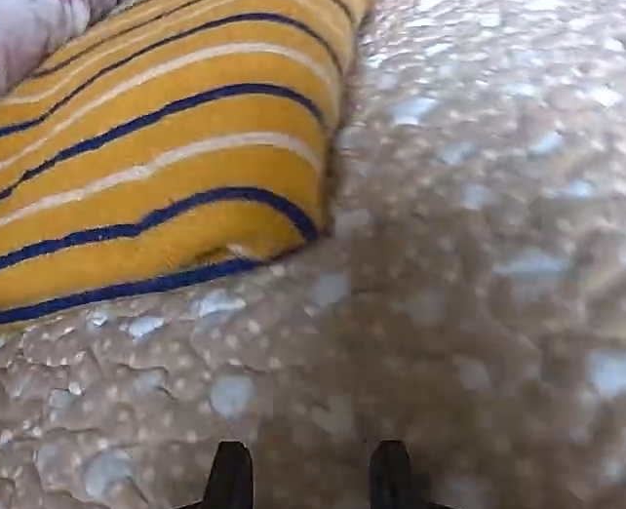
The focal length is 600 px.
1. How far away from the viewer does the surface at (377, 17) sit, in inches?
12.0
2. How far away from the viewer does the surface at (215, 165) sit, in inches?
6.7
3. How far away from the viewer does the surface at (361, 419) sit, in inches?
5.0
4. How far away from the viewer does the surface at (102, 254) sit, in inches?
7.1
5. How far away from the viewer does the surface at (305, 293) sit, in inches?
6.5
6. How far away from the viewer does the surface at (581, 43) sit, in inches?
8.1
